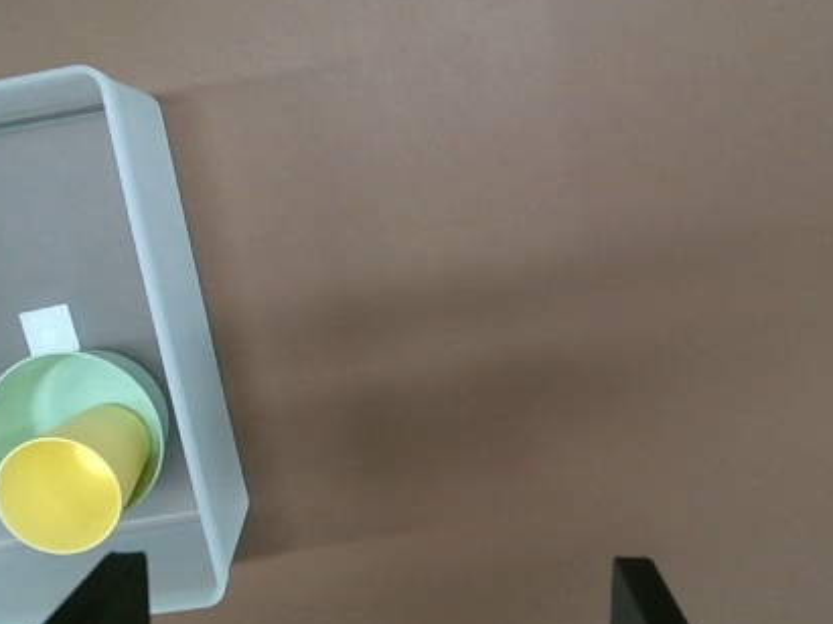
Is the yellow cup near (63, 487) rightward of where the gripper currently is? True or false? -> False.
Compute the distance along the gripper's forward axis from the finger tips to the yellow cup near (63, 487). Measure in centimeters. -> Something like 30.3 cm.
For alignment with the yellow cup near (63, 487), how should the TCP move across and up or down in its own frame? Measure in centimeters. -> The gripper should go 21.5 cm left and 9.6 cm down.
